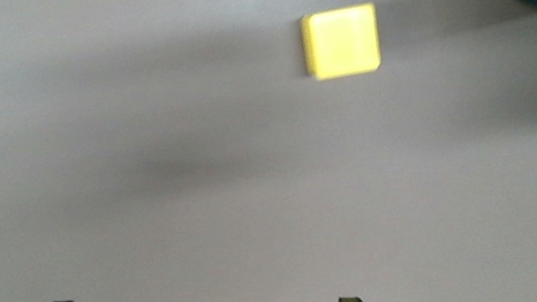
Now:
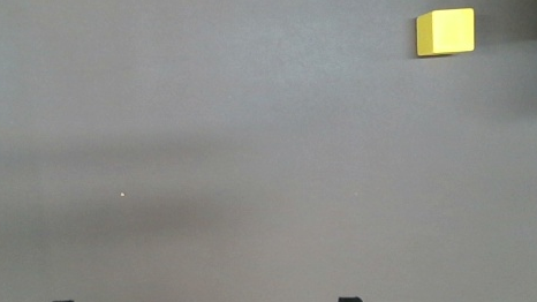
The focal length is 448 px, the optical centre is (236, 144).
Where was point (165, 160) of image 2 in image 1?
out of view
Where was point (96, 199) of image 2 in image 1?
out of view
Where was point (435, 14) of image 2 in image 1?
[315, 21]
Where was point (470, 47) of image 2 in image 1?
[374, 64]
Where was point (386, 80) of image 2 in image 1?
[269, 109]
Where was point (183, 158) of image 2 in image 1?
[19, 236]
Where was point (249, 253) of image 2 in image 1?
out of view
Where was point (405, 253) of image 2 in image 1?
out of view
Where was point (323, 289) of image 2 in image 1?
out of view
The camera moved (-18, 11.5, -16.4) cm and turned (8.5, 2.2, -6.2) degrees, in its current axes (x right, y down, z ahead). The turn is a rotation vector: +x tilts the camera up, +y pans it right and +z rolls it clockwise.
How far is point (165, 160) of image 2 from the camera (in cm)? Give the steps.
Match in image 1: out of view, so can't triangulate
Depth by eye ≈ 59.0 cm
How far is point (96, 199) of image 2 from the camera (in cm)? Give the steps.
Match in image 1: out of view, so can't triangulate
Depth by eye ≈ 59.7 cm
